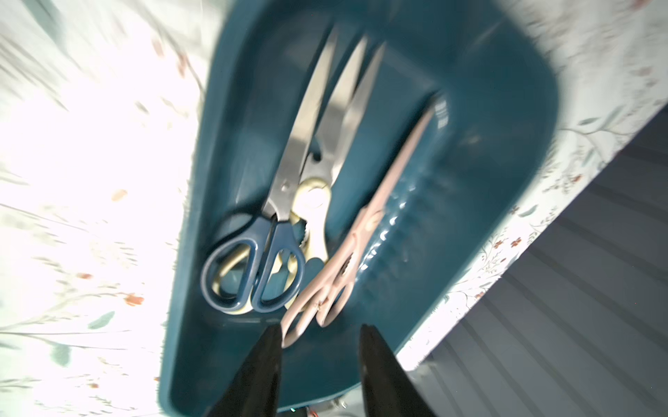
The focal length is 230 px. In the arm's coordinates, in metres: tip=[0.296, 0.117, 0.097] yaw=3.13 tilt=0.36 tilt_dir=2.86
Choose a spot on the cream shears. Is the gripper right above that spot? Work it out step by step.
Cream shears: pixel (314, 196)
Where the gripper would land: (289, 230)
Offset right in the image: about 0.020 m
Offset up in the image: about 0.016 m
Image right, in the arm's axes = (cos(yaw), sin(yaw)) = (cos(3.13), sin(3.13)) = (-1.000, 0.012)
Image up, in the arm's axes = (-sin(yaw), cos(yaw)) = (-0.012, -1.000)
Move = offset right * image right + offset up * image up = 0.020 * (-1.000, 0.012) + 0.016 * (-0.012, -1.000) = (-0.020, -0.016) m
Goal = tip + move = (0.296, 0.117) + (-0.020, -0.016) = (0.276, 0.101) m
Length of the move = sqrt((-0.020)^2 + (-0.016)^2) = 0.026 m
Lined up (within 0.02 m)? 0.026 >= 0.02, so no
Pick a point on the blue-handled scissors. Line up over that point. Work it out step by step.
Blue-handled scissors: pixel (285, 181)
Where the gripper would land: (289, 230)
Offset right in the image: about 0.002 m
Offset up in the image: about 0.030 m
Image right, in the arm's axes = (cos(yaw), sin(yaw)) = (cos(3.13), sin(3.13)) = (-1.000, 0.012)
Image up, in the arm's axes = (-sin(yaw), cos(yaw)) = (-0.012, -1.000)
Move = offset right * image right + offset up * image up = 0.002 * (-1.000, 0.012) + 0.030 * (-0.012, -1.000) = (-0.002, -0.030) m
Goal = tip + move = (0.296, 0.117) + (-0.002, -0.030) = (0.294, 0.087) m
Length of the move = sqrt((-0.002)^2 + (-0.030)^2) = 0.030 m
Lined up before moving (within 0.02 m)? 0.030 >= 0.02, so no
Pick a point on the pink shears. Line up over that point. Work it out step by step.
Pink shears: pixel (364, 220)
Where the gripper would land: (289, 230)
Offset right in the image: about 0.057 m
Offset up in the image: about -0.008 m (measured parallel to the ground, though from here the point appears above the landing spot)
Image right, in the arm's axes = (cos(yaw), sin(yaw)) = (cos(3.13), sin(3.13)) = (-1.000, 0.012)
Image up, in the arm's axes = (-sin(yaw), cos(yaw)) = (-0.012, -1.000)
Move = offset right * image right + offset up * image up = 0.057 * (-1.000, 0.012) + (-0.008) * (-0.012, -1.000) = (-0.057, 0.009) m
Goal = tip + move = (0.296, 0.117) + (-0.057, 0.009) = (0.239, 0.126) m
Length of the move = sqrt((-0.057)^2 + 0.009^2) = 0.058 m
Lined up before moving (within 0.02 m)? 0.058 >= 0.02, so no
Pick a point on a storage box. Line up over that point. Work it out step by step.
Storage box: pixel (506, 108)
Where the gripper would land: (289, 230)
Offset right in the image: about 0.117 m
Offset up in the image: about 0.067 m
Image right, in the arm's axes = (cos(yaw), sin(yaw)) = (cos(3.13), sin(3.13)) = (-1.000, 0.012)
Image up, in the arm's axes = (-sin(yaw), cos(yaw)) = (-0.012, -1.000)
Move = offset right * image right + offset up * image up = 0.117 * (-1.000, 0.012) + 0.067 * (-0.012, -1.000) = (-0.118, -0.066) m
Goal = tip + move = (0.296, 0.117) + (-0.118, -0.066) = (0.178, 0.051) m
Length of the move = sqrt((-0.118)^2 + (-0.066)^2) = 0.135 m
Lined up before moving (within 0.02 m)? 0.135 >= 0.02, so no
